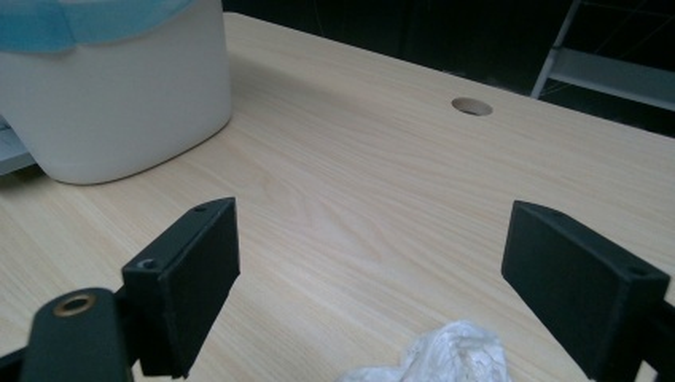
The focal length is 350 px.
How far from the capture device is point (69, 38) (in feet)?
0.685

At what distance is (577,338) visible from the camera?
72 mm

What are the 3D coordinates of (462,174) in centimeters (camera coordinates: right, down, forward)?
(11.3, -1.6, 30.8)

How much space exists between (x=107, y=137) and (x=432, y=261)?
0.250 metres

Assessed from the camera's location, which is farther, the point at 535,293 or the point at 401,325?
the point at 401,325

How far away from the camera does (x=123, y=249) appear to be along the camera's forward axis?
0.734 ft

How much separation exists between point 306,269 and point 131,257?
112 mm

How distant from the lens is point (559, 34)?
1.622 m

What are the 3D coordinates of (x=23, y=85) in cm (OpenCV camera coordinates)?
(-19.8, -6.8, 21.7)

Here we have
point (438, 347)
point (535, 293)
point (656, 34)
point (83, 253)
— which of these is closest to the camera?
point (535, 293)

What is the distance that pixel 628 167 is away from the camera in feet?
1.097

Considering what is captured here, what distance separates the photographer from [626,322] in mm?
63

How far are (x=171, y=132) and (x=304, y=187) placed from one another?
0.122 meters

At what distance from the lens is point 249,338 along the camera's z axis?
0.600 feet

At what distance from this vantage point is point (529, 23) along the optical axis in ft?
5.677

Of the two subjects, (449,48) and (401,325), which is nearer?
(401,325)

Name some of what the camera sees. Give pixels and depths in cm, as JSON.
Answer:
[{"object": "wad", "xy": [444, 354], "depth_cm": 17.9}]

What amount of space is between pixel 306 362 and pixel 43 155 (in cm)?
24.3
